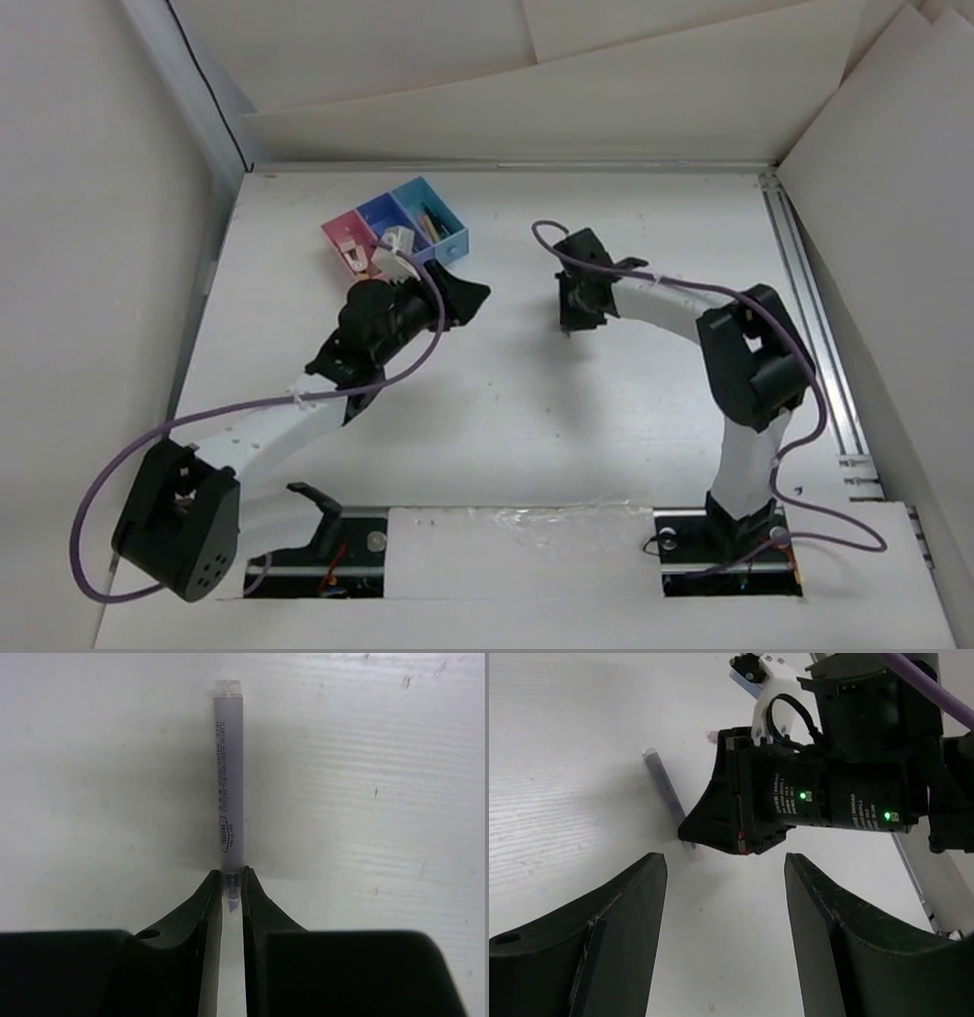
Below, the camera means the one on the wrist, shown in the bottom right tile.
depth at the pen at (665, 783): 0.400 metres
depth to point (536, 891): 0.291 metres
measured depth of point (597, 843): 0.333 metres
